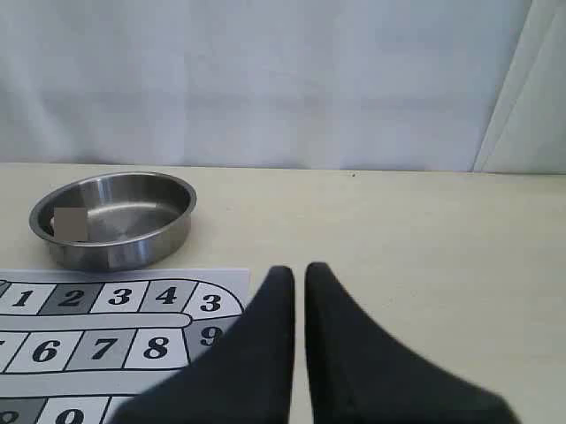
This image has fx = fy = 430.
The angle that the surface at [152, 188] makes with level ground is 77°.
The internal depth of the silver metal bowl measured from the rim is 4 centimetres.
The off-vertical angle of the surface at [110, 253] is 17°.
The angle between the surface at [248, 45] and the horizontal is 88°.
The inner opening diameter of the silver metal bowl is 17 centimetres.
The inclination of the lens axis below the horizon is 29°.
